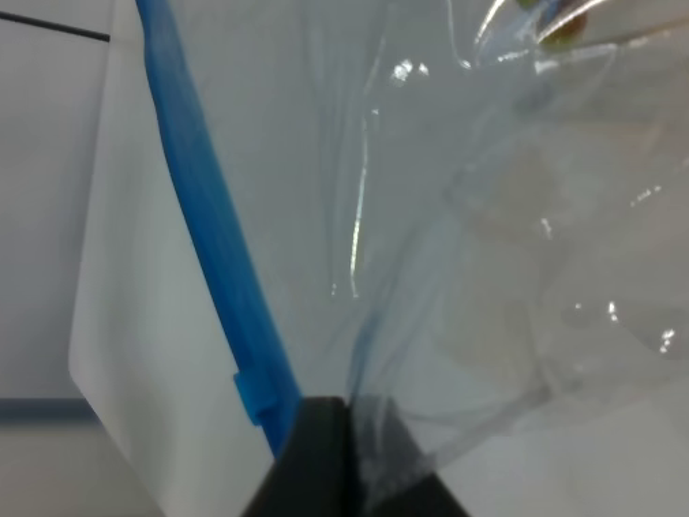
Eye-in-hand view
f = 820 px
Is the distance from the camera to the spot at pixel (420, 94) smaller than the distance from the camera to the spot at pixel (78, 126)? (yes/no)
Yes
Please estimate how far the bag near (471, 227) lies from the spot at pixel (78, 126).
Roughly 57.3 cm in a straight line.
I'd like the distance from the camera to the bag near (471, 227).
Looks like 30.1 cm.
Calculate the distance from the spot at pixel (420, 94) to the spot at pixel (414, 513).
26.6 cm or so.
